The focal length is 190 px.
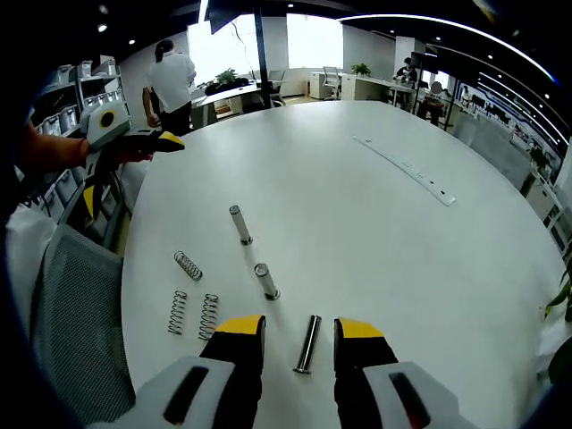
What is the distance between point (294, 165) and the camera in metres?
0.357

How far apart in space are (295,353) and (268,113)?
75.6cm

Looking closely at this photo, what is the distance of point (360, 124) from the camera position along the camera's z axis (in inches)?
20.92

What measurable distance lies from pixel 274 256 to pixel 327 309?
90mm

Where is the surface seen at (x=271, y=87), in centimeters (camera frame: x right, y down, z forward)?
(-12.0, -72.3, 76.0)

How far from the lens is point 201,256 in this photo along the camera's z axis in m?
0.231

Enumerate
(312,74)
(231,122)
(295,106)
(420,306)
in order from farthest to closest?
(312,74) > (295,106) > (231,122) > (420,306)

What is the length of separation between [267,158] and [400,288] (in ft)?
1.129

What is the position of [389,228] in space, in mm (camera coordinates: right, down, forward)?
(135, -2, 249)

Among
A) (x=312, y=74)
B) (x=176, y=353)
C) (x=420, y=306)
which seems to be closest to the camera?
(x=176, y=353)

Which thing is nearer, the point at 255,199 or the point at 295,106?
the point at 255,199

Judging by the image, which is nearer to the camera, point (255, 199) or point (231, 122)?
point (255, 199)

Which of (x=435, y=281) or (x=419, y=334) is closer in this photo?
(x=419, y=334)

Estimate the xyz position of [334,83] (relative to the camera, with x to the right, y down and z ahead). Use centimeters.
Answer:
(90.7, -332.9, 331.8)

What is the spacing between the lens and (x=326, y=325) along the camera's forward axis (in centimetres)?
17.2

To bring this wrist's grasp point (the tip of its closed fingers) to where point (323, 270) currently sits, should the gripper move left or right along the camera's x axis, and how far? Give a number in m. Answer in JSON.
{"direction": "right", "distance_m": 0.030}

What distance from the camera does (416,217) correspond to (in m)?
0.260

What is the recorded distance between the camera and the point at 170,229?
0.265m

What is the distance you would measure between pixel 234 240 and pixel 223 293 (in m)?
0.075

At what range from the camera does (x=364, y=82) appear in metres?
2.800

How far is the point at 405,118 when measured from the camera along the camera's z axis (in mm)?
648

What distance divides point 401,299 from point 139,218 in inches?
18.11

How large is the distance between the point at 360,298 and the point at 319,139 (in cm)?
39.4

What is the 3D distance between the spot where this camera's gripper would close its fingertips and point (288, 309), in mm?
65

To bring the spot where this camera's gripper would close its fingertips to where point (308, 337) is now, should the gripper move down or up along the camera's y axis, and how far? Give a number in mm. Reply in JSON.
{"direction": "down", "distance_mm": 41}

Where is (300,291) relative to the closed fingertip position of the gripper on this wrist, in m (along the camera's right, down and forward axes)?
(0.002, 0.006, 0.072)

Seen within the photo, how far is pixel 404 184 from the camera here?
1.035 feet
